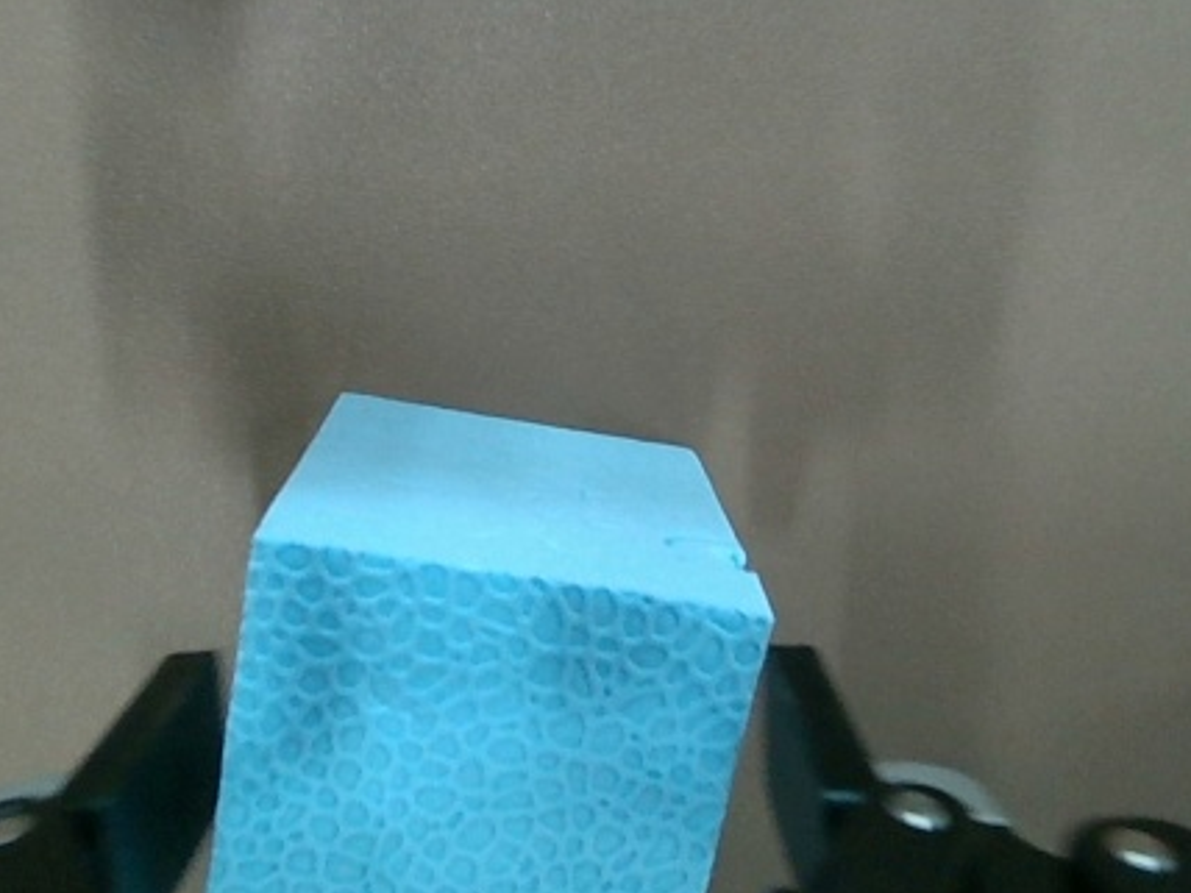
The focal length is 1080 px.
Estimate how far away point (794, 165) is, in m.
0.17
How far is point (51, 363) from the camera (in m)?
0.18
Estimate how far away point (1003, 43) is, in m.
0.17
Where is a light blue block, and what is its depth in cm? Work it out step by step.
Location: (510, 618)
Edge pixels: (239, 666), (737, 738)
Apparent span = sqrt((737 - 239)^2 + (738 - 666)^2) = 503 px
Physical span: about 5.6 cm
Distance = focal length * physical span / apparent span = 1080 * 5.6 / 503 = 12.0 cm
